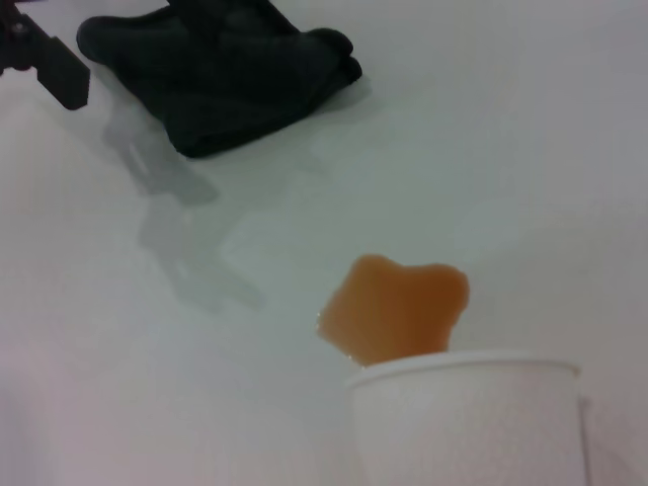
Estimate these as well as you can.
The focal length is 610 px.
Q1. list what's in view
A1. dark cloth, brown spill, white cup, gripper fingers

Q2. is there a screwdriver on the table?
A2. No, there's no screwdriver in view.

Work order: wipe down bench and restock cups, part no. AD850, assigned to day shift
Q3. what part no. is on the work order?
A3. AD850

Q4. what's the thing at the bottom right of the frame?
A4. It's a white cup, partly cut off by the edge of the frame.

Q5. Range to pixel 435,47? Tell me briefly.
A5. Around 31.5 centimeters.

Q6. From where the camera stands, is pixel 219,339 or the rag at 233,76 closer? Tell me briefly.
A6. I'd say pixel 219,339.

